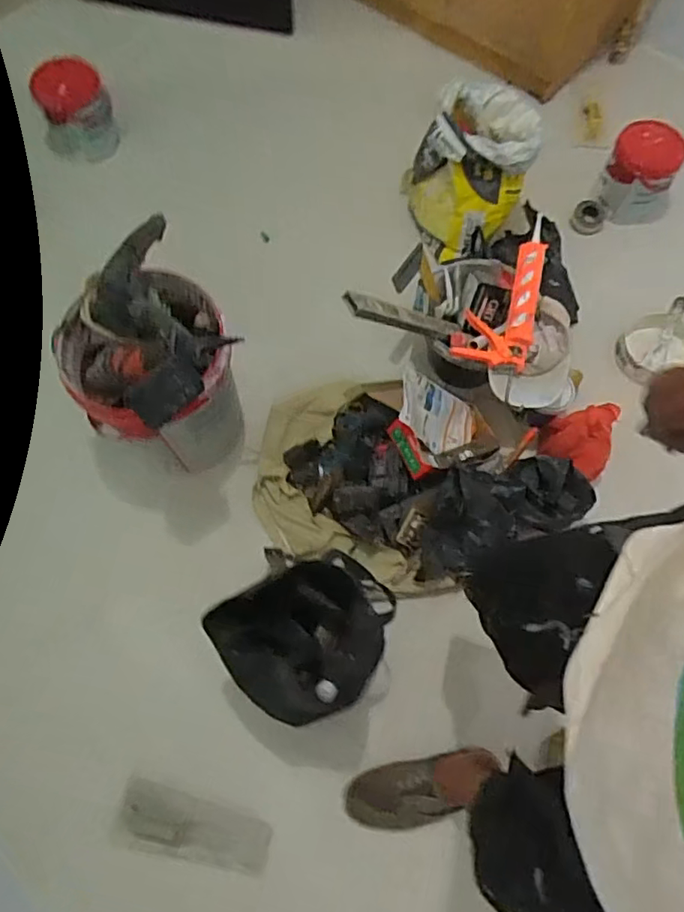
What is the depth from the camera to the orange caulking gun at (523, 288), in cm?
127.3
